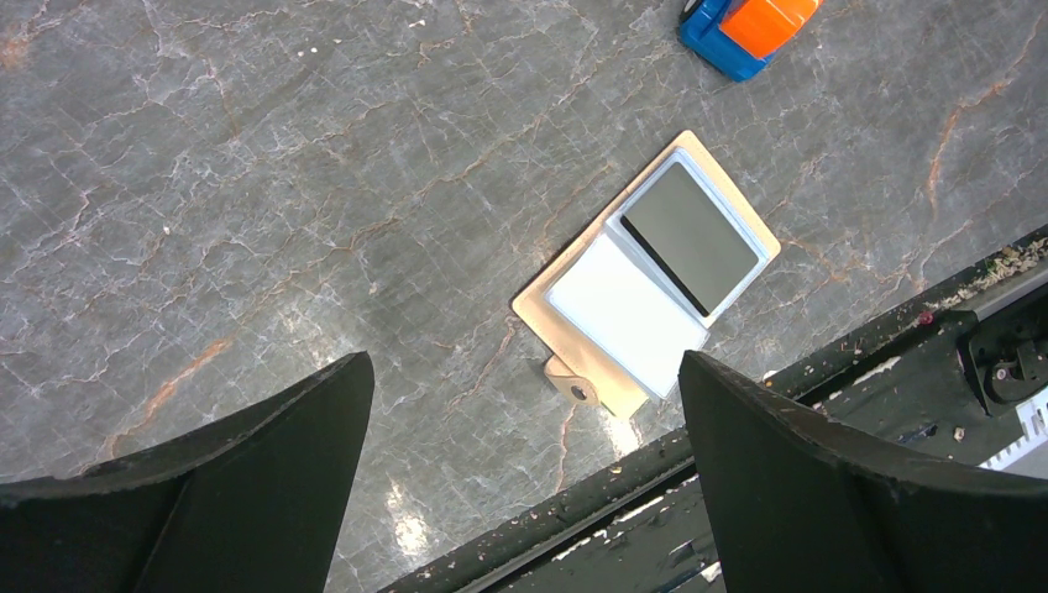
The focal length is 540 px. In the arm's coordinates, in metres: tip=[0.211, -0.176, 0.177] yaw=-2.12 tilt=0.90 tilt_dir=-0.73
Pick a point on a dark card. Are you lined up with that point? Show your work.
Dark card: at (690, 237)
Where the gripper would land if lowered straight down: (463, 329)
Gap right in the image ~ 0.138 m
Gap up in the image ~ 0.055 m
Image right, in the arm's axes = (cos(yaw), sin(yaw)) = (cos(-2.12), sin(-2.12)) = (-0.522, -0.853)
Image up, in the arm's axes = (-sin(yaw), cos(yaw)) = (0.853, -0.522)
Move = gap right * image right + gap up * image up = 0.138 * (-0.522, -0.853) + 0.055 * (0.853, -0.522) = (-0.025, -0.146) m
Target = tip + move = (0.211, -0.176) + (-0.025, -0.146) = (0.186, -0.322) m
Distance to move = sqrt((-0.025)**2 + (-0.146)**2) = 0.148 m
Lined up (within 0.02 m)? 0.148 >= 0.02, so no
